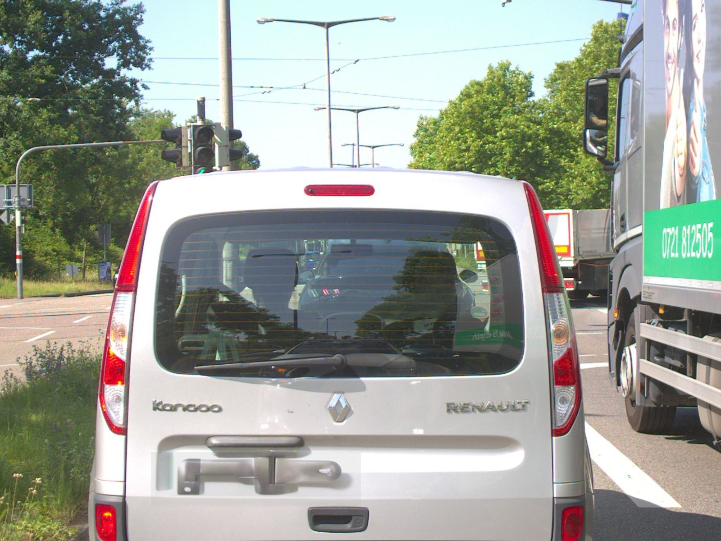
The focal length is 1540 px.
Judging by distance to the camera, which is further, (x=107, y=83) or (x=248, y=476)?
(x=107, y=83)

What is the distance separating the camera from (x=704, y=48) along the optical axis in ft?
32.0

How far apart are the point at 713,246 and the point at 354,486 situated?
5.28 meters

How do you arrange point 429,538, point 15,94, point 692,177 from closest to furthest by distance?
point 429,538, point 692,177, point 15,94

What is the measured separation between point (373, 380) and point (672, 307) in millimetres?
6227

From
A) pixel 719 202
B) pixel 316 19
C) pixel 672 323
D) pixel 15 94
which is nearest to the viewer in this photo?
pixel 719 202

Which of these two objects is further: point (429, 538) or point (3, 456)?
point (3, 456)

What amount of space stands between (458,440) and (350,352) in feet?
1.47

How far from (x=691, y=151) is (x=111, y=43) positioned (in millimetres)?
65413

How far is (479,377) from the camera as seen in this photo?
4985 mm

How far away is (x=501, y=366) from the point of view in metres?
5.05

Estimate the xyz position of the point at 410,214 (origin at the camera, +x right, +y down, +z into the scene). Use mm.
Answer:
(162, -181, 5025)

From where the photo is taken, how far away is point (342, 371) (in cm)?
497

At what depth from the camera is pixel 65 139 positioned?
220 ft

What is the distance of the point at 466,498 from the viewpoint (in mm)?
4992

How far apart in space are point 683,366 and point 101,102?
64125mm

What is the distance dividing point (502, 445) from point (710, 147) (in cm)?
491

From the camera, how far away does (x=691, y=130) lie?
33.4 ft

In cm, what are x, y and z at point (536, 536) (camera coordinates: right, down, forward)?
(57, 86, 501)

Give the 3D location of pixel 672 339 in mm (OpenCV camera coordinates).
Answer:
(2234, 492, 11071)

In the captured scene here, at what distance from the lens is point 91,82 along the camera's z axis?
7964 cm

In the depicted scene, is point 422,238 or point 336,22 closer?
point 422,238

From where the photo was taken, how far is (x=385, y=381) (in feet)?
16.3
